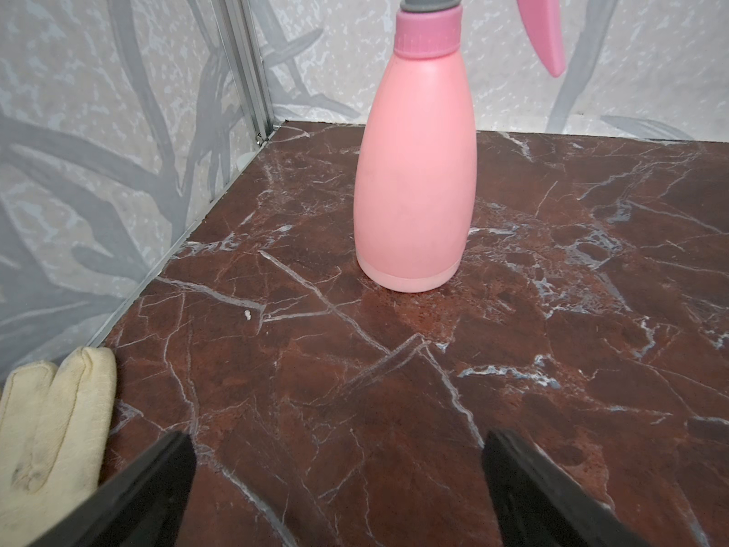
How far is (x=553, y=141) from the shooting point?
1.154 ft

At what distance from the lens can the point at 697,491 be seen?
0.16 meters

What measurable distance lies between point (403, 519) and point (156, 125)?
0.38 metres

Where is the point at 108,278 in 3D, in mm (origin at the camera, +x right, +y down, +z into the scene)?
(-246, 4, 272)

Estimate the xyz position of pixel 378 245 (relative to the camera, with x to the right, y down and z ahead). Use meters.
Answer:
(0.008, -0.017, 0.206)

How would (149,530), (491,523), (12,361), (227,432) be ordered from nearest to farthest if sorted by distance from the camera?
(149,530), (491,523), (227,432), (12,361)

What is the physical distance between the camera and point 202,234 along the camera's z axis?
10.90 inches

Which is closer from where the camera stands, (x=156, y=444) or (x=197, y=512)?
(x=156, y=444)

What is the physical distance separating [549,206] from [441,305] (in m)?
0.15

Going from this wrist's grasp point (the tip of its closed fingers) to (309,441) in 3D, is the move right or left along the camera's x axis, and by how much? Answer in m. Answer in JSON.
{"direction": "left", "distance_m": 0.022}

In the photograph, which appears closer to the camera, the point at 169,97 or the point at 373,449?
the point at 373,449

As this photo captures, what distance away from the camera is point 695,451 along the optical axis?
6.55 inches

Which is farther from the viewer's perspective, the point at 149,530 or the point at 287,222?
the point at 287,222

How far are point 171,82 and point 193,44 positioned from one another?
0.06m

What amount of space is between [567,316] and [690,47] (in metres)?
0.31

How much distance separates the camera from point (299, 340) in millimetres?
206

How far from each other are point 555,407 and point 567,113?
0.34 m

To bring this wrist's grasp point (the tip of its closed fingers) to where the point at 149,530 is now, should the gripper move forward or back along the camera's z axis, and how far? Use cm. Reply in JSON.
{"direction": "back", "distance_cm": 2.1}

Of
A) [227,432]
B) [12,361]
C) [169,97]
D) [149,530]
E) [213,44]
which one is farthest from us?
[213,44]

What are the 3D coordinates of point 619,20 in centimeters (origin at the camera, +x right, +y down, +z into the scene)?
(24.4, -23.0, 31.9)

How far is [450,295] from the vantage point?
0.747ft

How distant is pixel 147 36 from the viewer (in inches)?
10.87

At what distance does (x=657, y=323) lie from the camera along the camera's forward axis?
0.692 feet

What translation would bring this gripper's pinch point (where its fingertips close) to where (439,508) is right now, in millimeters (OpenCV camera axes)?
(44, 55, 55)

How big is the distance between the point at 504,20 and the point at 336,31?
18.5cm

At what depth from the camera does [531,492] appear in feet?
0.25

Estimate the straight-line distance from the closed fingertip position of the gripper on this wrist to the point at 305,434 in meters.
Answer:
0.09
